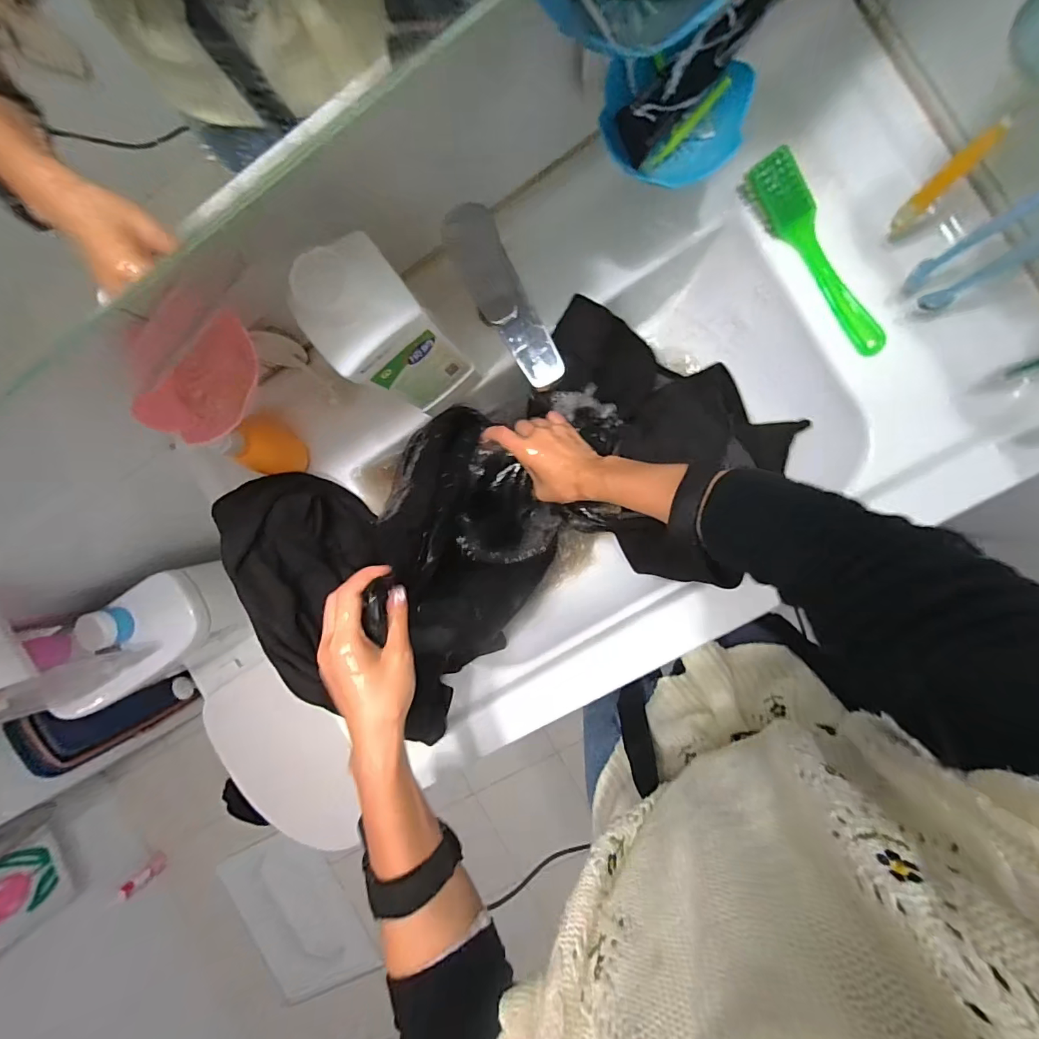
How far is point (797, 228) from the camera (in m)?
0.418
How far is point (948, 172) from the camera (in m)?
0.337
